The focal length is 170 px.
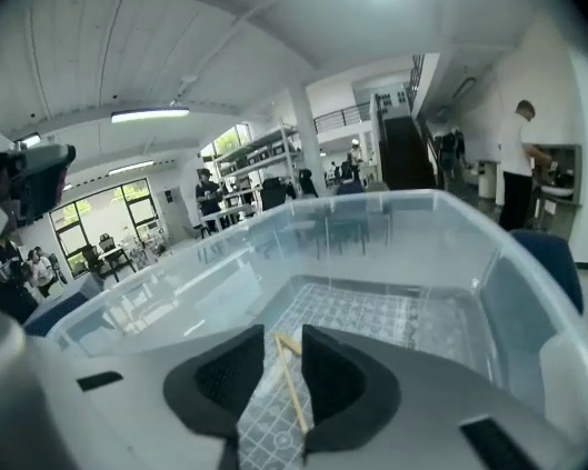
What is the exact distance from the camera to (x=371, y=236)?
44.1 cm

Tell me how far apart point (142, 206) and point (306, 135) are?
18.462 feet

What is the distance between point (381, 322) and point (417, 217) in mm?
282

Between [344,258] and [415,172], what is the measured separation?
16.917ft

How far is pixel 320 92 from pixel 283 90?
18.503 ft

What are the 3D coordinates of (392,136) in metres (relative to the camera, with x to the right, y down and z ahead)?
(3.524, -3.528, 5.082)

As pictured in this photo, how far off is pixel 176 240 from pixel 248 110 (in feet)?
14.944

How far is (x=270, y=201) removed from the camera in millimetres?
2630

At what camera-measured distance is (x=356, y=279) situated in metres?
0.507

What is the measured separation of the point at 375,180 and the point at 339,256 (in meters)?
4.190

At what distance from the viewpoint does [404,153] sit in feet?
14.875

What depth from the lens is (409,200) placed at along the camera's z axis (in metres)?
0.362

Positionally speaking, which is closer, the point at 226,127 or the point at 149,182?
the point at 226,127

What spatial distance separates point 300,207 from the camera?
53.1cm

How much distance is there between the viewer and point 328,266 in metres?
0.549

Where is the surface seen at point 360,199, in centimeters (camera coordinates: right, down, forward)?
(17.6, -9.5, 42.7)

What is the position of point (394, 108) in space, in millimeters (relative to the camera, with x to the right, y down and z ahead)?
(4535, -5722, 6007)

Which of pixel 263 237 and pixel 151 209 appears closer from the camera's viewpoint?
pixel 263 237

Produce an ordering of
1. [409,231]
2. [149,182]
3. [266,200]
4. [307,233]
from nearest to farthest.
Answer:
[409,231] < [307,233] < [266,200] < [149,182]

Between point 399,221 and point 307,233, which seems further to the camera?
point 307,233

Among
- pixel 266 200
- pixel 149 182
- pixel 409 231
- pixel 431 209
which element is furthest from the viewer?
pixel 149 182

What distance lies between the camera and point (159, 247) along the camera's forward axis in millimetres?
4188

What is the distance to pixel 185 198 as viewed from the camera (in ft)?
17.305
